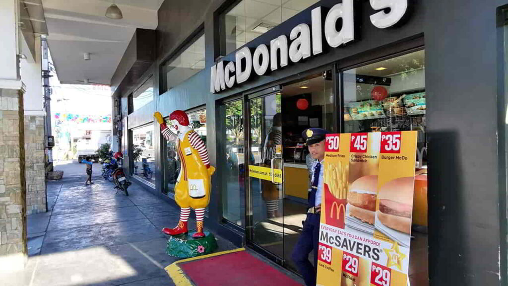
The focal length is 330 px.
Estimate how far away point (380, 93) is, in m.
3.076
